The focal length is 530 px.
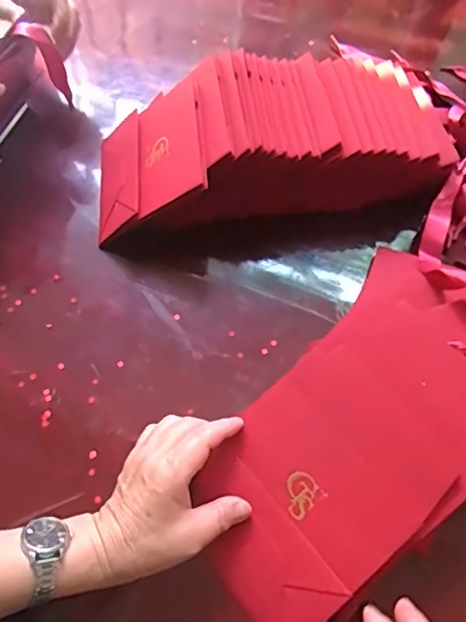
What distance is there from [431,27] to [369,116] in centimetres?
48.3

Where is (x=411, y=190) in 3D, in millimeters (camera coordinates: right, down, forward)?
(184, -127, 554)

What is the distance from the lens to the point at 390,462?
413 mm

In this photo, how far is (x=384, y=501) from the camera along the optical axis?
404 millimetres

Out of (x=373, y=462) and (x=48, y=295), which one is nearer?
(x=373, y=462)

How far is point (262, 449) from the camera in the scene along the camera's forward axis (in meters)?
0.42

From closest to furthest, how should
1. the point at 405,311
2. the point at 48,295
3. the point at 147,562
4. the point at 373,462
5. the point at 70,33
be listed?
the point at 147,562
the point at 373,462
the point at 405,311
the point at 48,295
the point at 70,33

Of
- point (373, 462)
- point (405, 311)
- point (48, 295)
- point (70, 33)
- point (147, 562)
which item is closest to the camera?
point (147, 562)

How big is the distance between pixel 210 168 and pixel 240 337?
0.524 feet

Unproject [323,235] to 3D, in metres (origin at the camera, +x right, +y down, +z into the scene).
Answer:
(0.103, -0.089, 0.614)

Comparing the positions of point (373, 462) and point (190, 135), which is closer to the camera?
point (373, 462)

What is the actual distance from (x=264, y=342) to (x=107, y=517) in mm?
202

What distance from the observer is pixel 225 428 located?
41.1 centimetres

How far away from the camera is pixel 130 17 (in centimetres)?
93.2

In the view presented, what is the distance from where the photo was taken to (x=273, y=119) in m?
0.50

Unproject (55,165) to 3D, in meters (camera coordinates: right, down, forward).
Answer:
(-0.250, -0.206, 0.727)

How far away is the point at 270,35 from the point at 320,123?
0.937ft

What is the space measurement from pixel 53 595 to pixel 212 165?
35.9cm

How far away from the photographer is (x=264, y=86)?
528 millimetres

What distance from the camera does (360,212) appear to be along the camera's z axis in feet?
1.90

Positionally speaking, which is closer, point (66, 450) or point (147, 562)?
point (147, 562)

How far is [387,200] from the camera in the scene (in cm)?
56.7

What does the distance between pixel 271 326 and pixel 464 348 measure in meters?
0.17
